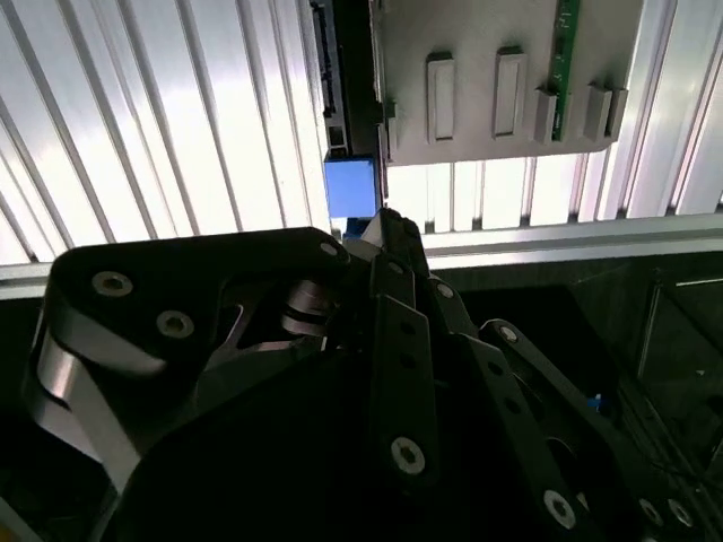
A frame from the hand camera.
distance from camera to the spot at pixel 44,374? -> Roughly 78 millimeters
Guess how far the spot at pixel 128,166 is from the lens. -> Roughly 357 millimeters
Seen from the camera, which is farther off, the spot at pixel 533,273 or the spot at pixel 209,247? -> The spot at pixel 533,273
Is the spot at pixel 85,382 nearer the camera than the spot at pixel 462,178, or is it the reverse? -> The spot at pixel 85,382
what's the real distance the spot at pixel 462,178 to the spot at pixel 128,166 -> Roughly 268 millimeters
How far is the spot at pixel 44,374 away from the spot at pixel 209,247? -> Roughly 37 millimeters
